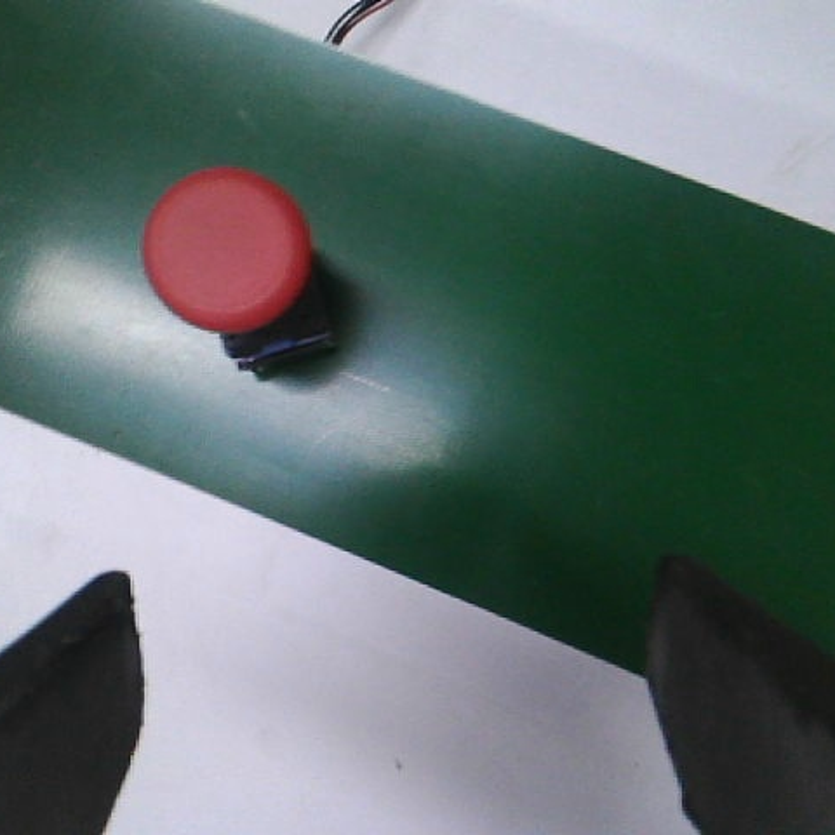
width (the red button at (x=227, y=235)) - 3.4 centimeters
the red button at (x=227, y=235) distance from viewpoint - 17.2 centimeters
